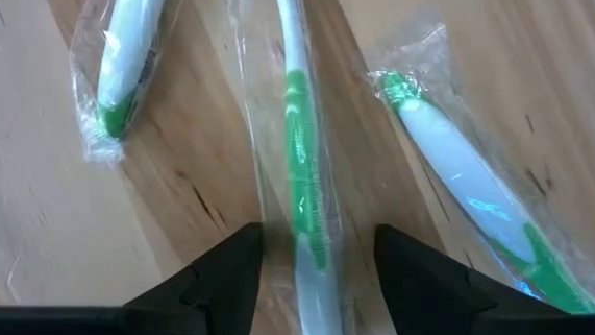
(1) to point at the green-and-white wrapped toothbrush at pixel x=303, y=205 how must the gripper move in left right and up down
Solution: 0.6 cm left; 1.5 cm up.
